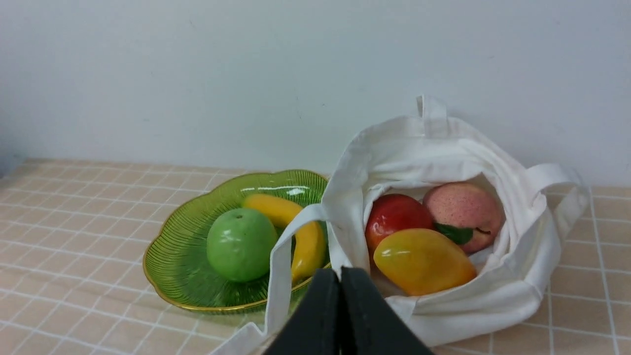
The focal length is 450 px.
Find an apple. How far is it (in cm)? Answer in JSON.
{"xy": [242, 233], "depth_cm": 48.0}
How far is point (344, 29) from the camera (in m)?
0.53
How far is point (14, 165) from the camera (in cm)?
98.0
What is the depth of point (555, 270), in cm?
45.2
